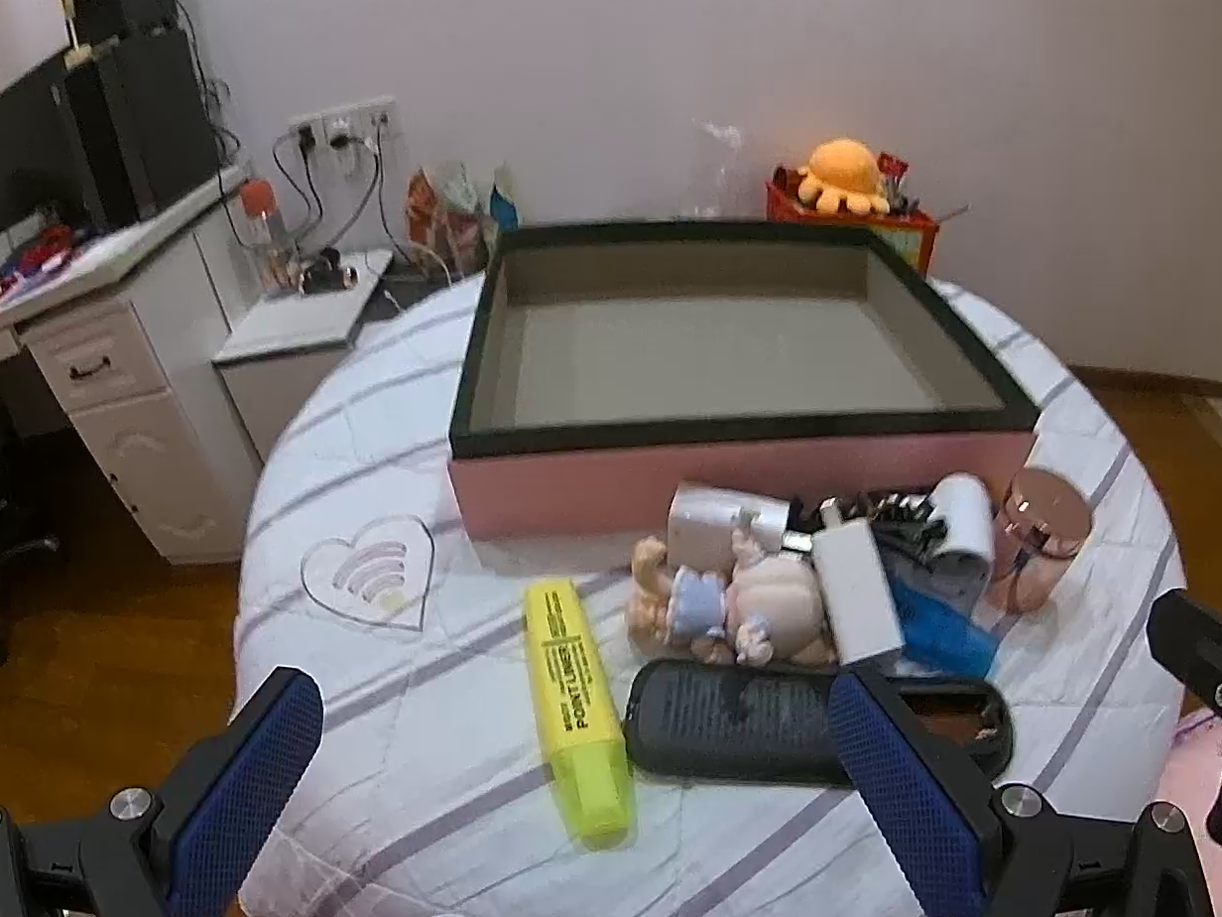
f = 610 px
Operator: If we want the yellow highlighter at x=581, y=735 and the heart drawing at x=372, y=579 less likely to touch, which way should the heart drawing at x=372, y=579 be nudged sideways in the picture, right or left?
Robot: left
Operator: If this photo were flipped vertically, top to bottom, would the heart drawing at x=372, y=579 be on the left or right side of the yellow highlighter at x=581, y=735?
Robot: left
Operator: With y pointing up, when moving the mouse from the heart drawing at x=372, y=579 to the yellow highlighter at x=581, y=735, is the vertical offset positive or negative?
Robot: negative
